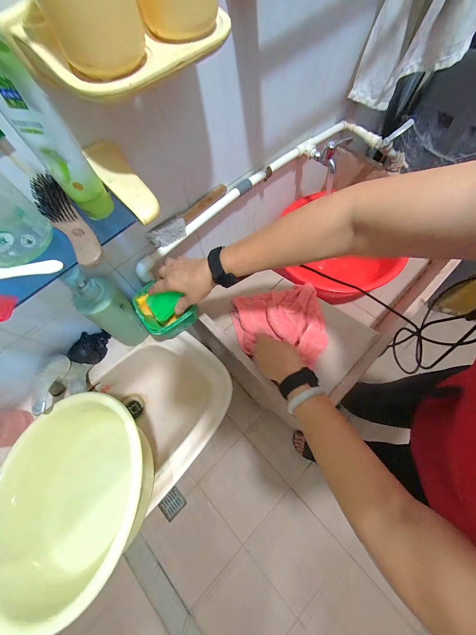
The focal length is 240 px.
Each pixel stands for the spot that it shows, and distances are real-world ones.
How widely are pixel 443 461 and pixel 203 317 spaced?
51.0cm

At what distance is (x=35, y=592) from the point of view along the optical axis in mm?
365

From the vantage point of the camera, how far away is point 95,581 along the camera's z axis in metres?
0.30

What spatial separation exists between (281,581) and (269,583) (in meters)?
0.05

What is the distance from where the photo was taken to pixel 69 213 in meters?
0.28

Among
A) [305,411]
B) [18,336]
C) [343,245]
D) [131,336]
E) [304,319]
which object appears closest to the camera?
[343,245]

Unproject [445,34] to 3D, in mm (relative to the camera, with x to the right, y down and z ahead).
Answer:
(420, -573, 486)

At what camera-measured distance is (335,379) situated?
1.727 feet

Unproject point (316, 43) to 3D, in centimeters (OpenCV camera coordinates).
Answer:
(16.2, -56.7, 49.7)

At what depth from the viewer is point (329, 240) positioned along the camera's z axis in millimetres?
310

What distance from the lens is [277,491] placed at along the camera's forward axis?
1104mm

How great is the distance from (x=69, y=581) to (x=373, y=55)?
3.853 ft

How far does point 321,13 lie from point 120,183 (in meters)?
0.48

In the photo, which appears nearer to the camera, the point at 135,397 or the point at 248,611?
the point at 135,397

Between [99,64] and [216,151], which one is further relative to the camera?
[216,151]

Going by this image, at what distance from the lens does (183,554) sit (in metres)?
1.03

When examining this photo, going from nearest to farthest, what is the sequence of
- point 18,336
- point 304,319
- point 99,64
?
1. point 99,64
2. point 18,336
3. point 304,319

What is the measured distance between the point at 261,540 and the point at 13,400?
1.12 metres

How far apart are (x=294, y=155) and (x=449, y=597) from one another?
2.522 feet

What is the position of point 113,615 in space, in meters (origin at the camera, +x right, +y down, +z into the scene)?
(-0.449, 1.078, 0.869)

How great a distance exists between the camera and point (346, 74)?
638 millimetres

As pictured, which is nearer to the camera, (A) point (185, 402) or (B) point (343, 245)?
(B) point (343, 245)

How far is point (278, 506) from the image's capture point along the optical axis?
1.09 meters
